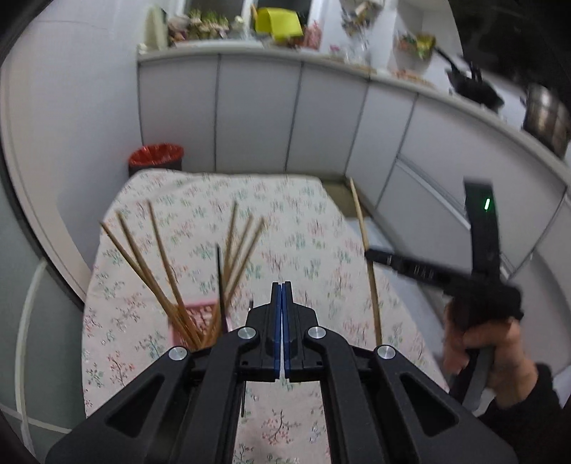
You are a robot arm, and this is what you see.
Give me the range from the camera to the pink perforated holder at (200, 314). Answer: around 10.0 inches
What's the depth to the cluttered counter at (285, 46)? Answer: around 40.5 inches
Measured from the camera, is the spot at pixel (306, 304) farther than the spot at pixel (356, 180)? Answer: no
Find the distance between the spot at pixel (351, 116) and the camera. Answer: around 42.8 inches
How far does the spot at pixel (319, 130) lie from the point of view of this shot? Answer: around 44.0 inches
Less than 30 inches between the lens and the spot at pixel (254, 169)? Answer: no
